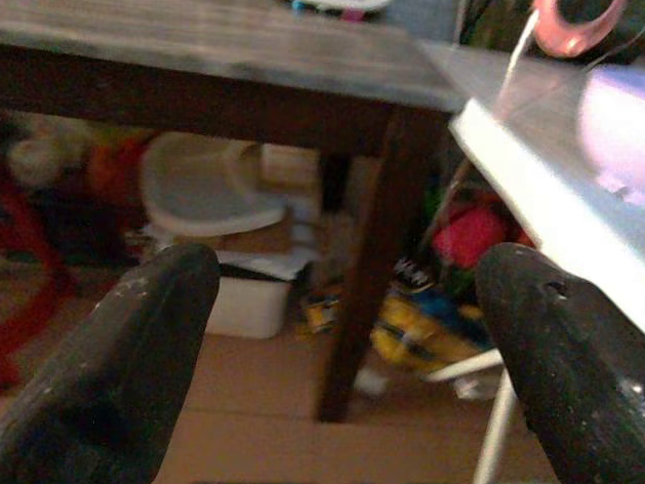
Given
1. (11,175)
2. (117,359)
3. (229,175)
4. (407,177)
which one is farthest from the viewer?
(229,175)

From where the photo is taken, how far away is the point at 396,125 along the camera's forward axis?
0.451 metres

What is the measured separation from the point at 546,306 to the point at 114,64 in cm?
44.7

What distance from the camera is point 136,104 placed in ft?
1.432

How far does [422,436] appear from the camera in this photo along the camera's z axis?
0.862 meters

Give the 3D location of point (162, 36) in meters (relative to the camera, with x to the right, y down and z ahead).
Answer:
(-0.166, -0.213, 0.432)

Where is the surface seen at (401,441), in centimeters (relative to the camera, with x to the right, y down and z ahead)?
(16.1, 40.7, 84.8)

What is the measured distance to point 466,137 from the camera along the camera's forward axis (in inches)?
16.98

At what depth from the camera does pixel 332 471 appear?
31.00 inches

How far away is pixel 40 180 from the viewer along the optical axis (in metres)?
0.920

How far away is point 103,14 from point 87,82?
10.2 cm

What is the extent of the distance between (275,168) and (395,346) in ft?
1.589

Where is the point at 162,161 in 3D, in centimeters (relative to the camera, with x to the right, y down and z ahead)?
(-37.2, -18.8, 97.2)

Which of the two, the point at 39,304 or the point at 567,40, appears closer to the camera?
the point at 567,40

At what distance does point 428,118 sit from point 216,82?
8.71 inches

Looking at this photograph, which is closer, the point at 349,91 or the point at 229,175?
the point at 349,91

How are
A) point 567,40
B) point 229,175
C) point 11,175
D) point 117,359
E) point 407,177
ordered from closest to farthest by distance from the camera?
point 117,359 → point 407,177 → point 567,40 → point 11,175 → point 229,175

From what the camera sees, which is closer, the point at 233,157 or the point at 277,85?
the point at 277,85

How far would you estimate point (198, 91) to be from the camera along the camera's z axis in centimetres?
42.4

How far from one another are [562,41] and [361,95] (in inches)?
17.66

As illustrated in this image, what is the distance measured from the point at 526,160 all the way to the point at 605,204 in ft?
0.253

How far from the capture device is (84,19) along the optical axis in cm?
43.8

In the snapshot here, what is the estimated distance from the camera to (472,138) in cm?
41.8
